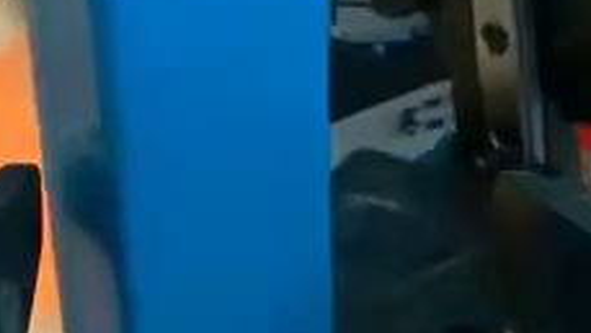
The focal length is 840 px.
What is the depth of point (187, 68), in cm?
9.1
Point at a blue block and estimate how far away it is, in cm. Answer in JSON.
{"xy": [176, 19], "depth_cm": 9.0}
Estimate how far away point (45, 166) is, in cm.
10.9
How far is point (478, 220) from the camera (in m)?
0.153
